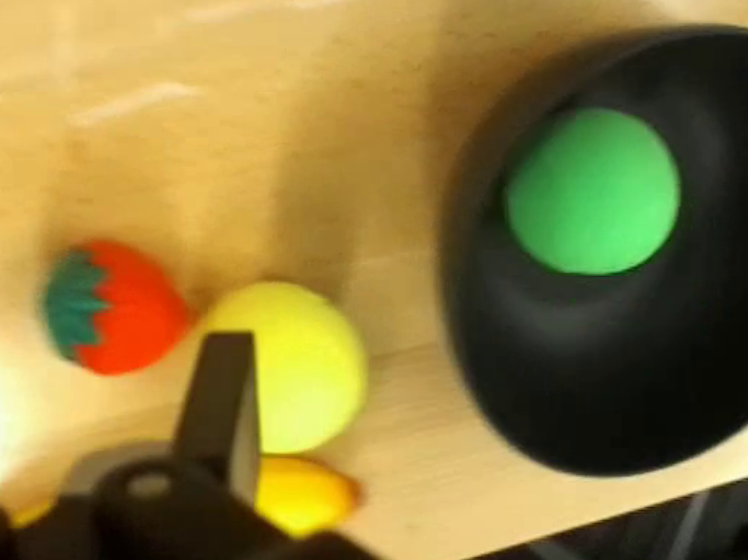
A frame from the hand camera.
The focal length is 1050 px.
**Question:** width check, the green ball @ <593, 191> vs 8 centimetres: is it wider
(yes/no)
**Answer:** no

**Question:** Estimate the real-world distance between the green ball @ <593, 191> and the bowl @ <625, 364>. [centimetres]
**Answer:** 11.1 centimetres

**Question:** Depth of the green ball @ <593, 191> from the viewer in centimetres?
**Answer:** 35.1 centimetres

